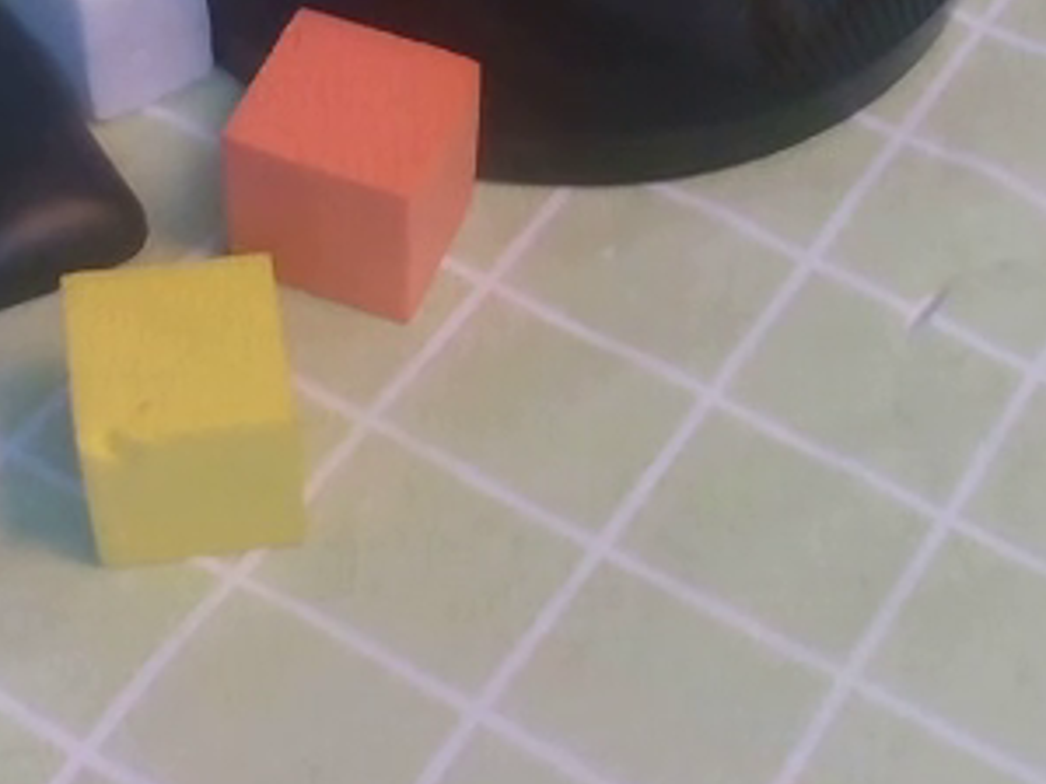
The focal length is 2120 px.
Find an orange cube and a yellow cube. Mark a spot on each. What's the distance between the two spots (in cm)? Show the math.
Orange cube: at (355, 134), depth ≈ 37.9 cm
Yellow cube: at (183, 397), depth ≈ 34.1 cm
Offset across the image ≈ 5.4 cm
Depth offset = 37.9 - 34.1 = 3.8 cm
Distance = √(offset across the image² + depth offset²) = √(5.4² + 3.8²) = 6.6 cm
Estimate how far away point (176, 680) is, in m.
0.352
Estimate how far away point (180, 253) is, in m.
0.406
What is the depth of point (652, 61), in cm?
41.2
